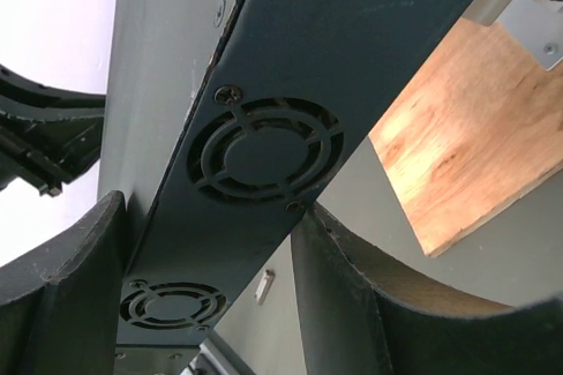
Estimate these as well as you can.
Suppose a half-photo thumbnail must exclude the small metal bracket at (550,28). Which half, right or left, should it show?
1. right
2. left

2

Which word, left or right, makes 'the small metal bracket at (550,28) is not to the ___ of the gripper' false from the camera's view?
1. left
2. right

2

